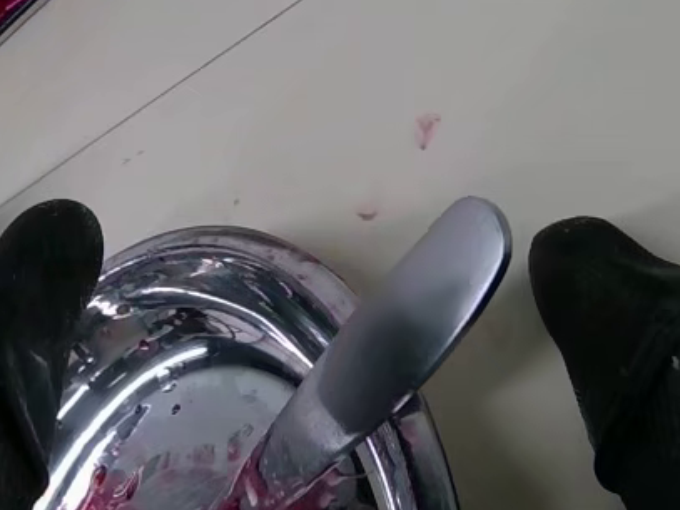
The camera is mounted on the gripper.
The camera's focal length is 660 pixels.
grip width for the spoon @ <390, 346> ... 1.2 cm
